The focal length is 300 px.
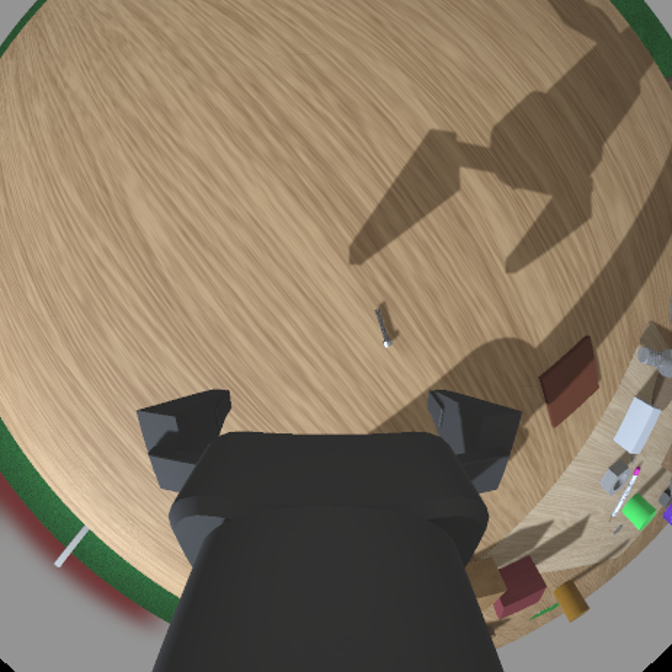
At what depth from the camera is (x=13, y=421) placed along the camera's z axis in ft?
0.71

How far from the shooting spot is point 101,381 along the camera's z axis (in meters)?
0.20

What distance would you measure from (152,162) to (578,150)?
321 millimetres

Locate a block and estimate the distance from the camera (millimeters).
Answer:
(486, 582), 225 millimeters

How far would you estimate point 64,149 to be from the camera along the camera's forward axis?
0.14m

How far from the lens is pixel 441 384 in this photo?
0.638ft

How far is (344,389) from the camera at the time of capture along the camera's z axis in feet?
0.64

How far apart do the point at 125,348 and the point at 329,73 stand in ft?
0.79

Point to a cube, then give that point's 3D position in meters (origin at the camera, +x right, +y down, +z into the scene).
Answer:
(515,581), at (0.226, 0.318, 0.243)

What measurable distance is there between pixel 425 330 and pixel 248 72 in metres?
0.21

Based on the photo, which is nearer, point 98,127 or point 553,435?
point 98,127

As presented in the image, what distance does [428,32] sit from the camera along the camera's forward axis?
0.414ft

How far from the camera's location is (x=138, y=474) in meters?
0.22

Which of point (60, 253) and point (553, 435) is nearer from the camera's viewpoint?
point (60, 253)

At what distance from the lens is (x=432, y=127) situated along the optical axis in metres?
0.15

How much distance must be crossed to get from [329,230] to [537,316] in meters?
0.16

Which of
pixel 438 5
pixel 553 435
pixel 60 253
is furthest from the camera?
pixel 553 435

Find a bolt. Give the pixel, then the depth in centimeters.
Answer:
(383, 329), 17.9 centimeters

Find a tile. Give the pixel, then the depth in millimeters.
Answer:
(569, 381), 192 millimeters

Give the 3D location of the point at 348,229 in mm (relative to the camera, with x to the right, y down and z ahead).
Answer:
(7, -62, 167)

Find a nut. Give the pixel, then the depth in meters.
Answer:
[614, 474], 0.220 meters

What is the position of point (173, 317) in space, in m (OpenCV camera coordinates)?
(-0.109, -0.010, 0.181)
